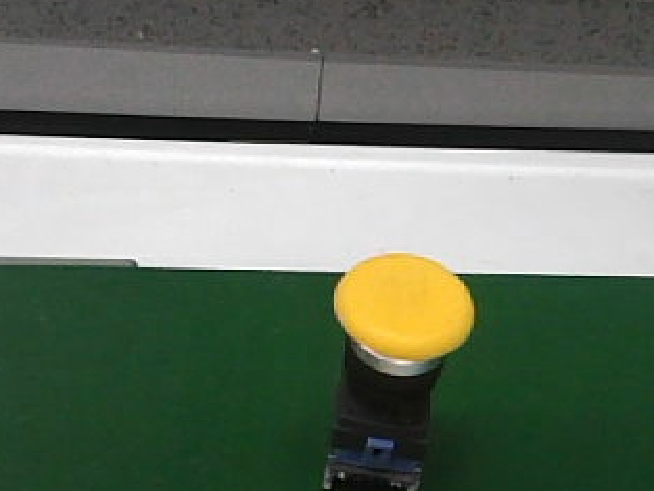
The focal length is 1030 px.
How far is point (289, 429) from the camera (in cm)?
34.1
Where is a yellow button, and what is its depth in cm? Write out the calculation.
Pixel: (404, 306)
Opposite edges: (335, 307), (473, 307)
Apparent size = 473 - 335 = 138 px
Physical size ≈ 3.8 cm
Distance from the camera = focal length · physical size / apparent size = 1030 · 3.8 / 138 = 28.4 cm
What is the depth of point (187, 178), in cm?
52.3
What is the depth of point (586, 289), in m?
0.402
